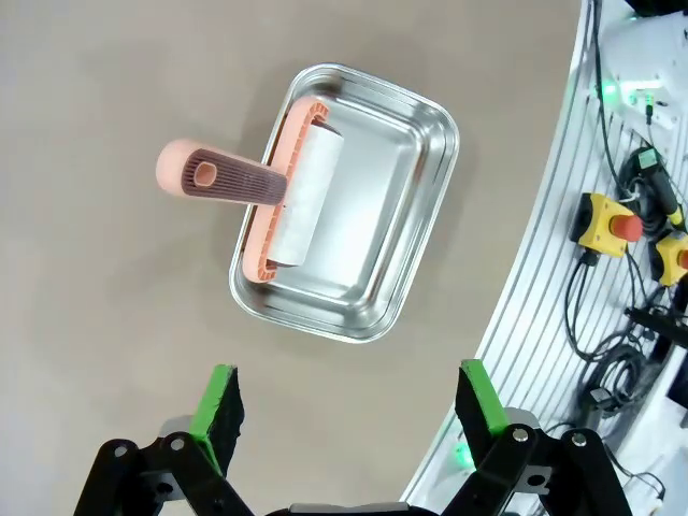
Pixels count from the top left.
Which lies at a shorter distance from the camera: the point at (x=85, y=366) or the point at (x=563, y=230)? The point at (x=85, y=366)
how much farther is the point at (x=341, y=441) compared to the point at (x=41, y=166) 10.4 centimeters
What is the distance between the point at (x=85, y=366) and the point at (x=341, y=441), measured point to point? 26.8 centimeters
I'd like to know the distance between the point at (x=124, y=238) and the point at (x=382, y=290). 22.4 centimeters
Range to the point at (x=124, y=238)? 29.5 centimeters
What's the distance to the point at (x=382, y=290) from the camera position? 32.1 centimeters
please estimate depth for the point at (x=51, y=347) 30.3 centimeters
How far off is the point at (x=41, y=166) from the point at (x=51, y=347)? 17.5 centimeters
